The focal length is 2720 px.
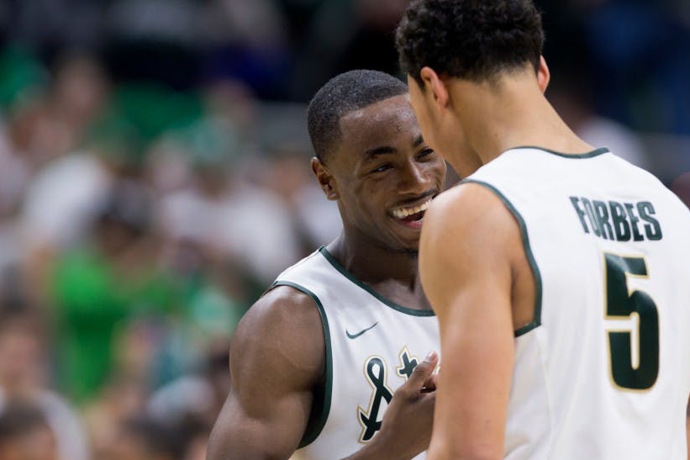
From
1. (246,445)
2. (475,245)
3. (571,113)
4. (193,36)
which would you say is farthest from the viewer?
(193,36)

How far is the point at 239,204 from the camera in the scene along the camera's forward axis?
2221cm

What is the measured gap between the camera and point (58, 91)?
2393 centimetres

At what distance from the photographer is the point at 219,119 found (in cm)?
2323

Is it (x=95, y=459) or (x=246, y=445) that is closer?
(x=246, y=445)

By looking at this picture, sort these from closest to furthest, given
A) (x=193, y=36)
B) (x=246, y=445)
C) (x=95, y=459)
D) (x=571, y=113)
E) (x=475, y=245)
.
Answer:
(x=475, y=245), (x=246, y=445), (x=95, y=459), (x=571, y=113), (x=193, y=36)

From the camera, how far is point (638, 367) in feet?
20.5

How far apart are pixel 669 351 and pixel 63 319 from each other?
1356 centimetres

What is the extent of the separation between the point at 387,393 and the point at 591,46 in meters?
15.6

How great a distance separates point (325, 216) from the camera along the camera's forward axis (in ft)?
75.1

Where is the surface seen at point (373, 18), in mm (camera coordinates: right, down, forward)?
(237, -1755, 22552)

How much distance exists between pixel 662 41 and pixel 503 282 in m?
17.6

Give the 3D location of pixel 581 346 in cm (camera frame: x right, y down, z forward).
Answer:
(53, 26, 605)

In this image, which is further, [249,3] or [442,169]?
[249,3]

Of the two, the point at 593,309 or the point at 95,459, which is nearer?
the point at 593,309

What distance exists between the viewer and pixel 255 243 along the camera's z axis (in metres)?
21.8

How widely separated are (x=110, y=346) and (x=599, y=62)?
5607mm

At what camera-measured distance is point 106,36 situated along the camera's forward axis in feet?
84.7

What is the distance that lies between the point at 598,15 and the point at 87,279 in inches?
233

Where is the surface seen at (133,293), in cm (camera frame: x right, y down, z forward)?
(-154, 46, 1978)

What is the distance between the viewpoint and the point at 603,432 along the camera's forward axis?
239 inches

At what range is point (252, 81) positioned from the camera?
2497 cm

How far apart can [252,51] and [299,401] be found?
58.2ft
